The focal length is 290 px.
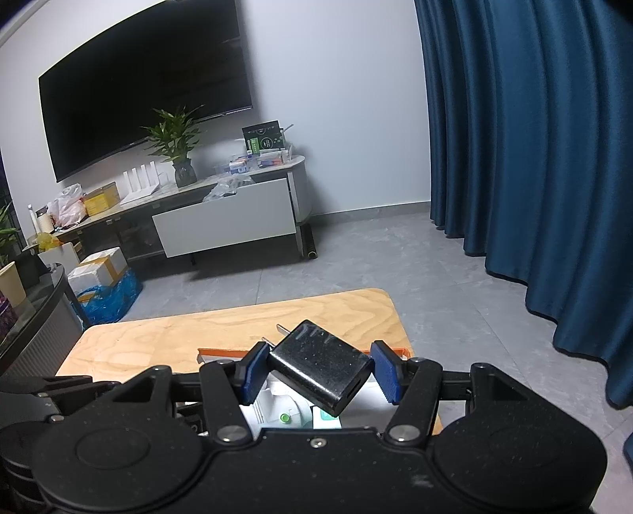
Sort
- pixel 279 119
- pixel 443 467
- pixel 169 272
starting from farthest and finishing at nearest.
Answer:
pixel 169 272 → pixel 279 119 → pixel 443 467

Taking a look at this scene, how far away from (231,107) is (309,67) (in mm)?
450

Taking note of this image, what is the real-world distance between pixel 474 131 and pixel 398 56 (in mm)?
668

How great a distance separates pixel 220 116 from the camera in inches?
50.28

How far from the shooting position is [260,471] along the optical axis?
45 millimetres

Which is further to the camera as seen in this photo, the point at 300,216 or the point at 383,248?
the point at 383,248

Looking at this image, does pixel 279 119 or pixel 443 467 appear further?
pixel 279 119

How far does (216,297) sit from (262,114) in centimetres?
95.9

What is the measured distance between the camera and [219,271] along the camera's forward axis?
4.607 ft

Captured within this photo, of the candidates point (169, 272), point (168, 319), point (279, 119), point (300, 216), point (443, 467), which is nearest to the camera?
point (443, 467)

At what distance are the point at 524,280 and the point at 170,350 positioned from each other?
115.1 centimetres

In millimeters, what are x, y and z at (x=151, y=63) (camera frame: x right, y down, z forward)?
(-878, -1125, 1037)

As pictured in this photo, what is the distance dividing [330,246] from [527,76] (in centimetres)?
117.2

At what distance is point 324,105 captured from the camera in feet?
4.379

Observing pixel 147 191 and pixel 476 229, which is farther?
pixel 147 191

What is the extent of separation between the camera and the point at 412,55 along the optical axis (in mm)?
1172

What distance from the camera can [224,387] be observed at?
0.080 m

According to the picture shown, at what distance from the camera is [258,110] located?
1329 mm

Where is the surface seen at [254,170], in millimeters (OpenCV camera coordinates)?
(-281, -469, 1193)

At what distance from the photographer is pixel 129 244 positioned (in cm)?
129.7

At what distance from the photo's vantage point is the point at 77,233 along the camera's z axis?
3.862 ft

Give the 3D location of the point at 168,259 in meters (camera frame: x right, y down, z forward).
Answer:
(-0.926, -0.116, 1.638)

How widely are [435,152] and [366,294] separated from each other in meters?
1.190
